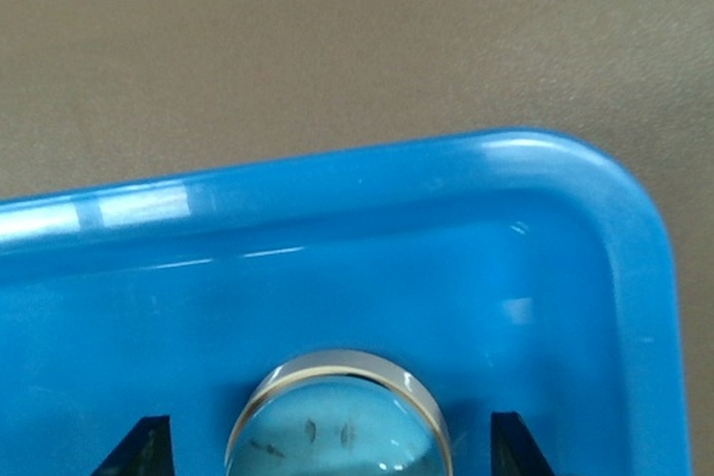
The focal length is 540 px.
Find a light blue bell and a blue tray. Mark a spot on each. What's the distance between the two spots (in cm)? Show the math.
Light blue bell: pixel (337, 448), depth ≈ 13.0 cm
Blue tray: pixel (337, 173), depth ≈ 12.5 cm
Gap in the image plane ≈ 6.6 cm
Depth gap = 13.0 - 12.5 = 0.5 cm
Straight-line distance = √(gap in the image plane² + depth gap²) = √(6.6² + 0.5²) = 6.6 cm
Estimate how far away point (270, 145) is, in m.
0.160
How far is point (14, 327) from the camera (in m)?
0.166
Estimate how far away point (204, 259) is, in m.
0.159
